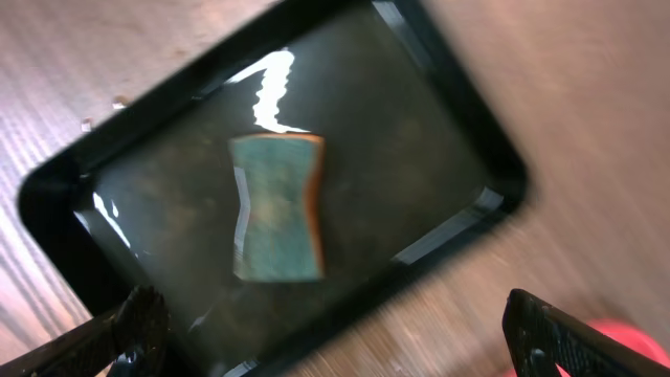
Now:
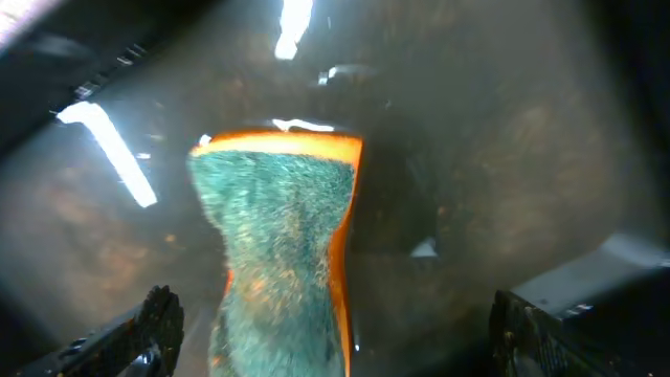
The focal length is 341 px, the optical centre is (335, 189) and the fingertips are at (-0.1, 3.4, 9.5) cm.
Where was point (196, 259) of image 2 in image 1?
[224, 215]
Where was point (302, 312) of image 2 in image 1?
[291, 223]
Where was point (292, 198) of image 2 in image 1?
[286, 160]
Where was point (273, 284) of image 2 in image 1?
[275, 208]
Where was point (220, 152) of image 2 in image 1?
[249, 139]
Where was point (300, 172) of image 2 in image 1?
[291, 147]
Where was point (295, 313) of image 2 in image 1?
[288, 224]
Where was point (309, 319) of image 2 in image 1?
[292, 230]
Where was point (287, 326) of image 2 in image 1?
[281, 233]
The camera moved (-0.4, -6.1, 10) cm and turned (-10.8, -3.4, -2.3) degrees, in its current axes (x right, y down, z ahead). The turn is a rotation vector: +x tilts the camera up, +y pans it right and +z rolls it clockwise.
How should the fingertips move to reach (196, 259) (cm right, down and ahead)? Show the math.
In image 1: (224, 215)
Lens distortion: small
With the camera's turn undone = (224, 215) rotated by (10.8, 3.4, 2.3) degrees = (246, 147)
Parallax in y = 147 - 259 = -112 px
Pixels from centre = 147 - 189 = -42 px
Depth = (focal length · move down - pixels from centre · move ahead) / parallax = (341 · (-6.1) - (-42) · 10) / (-112) = (-2080.1 - (-420)) / (-112) = -1660.1 / (-112) = 14.8 cm
Right of the camera = (x - centre x) · depth / focal length = (196 - 335) · 14.8 / 341 = -6.0 cm
Down from the camera = (y - centre y) · depth / focal length = (259 - 189) · 14.8 / 341 = 3.0 cm
Offset = (right, down, depth) - fingertips = (-6.0, 3.0, 14.8) - (-0.1, 3.4, 9.5) = (-5.9, -0.4, 5.3) cm
Between the fingers? no
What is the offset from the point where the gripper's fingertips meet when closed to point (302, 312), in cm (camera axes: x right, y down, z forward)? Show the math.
In image 1: (291, 223)
Lens distortion: small
With the camera's turn undone = (291, 223) rotated by (10.8, 3.4, 2.3) degrees = (311, 157)
Parallax in y = 157 - 312 = -155 px
Pixels from centre = 157 - 189 = -32 px
Depth = (focal length · move down - pixels from centre · move ahead) / parallax = (341 · (-6.1) - (-32) · 10) / (-155) = (-2080.1 - (-320)) / (-155) = -1760.1 / (-155) = 11.4 cm
Right of the camera = (x - centre x) · depth / focal length = (302 - 335) · 11.4 / 341 = -1.1 cm
Down from the camera = (y - centre y) · depth / focal length = (312 - 189) · 11.4 / 341 = 4.1 cm
Offset = (right, down, depth) - fingertips = (-1.1, 4.1, 11.4) - (-0.1, 3.4, 9.5) = (-1.0, 0.7, 1.9) cm
Between the fingers? maybe
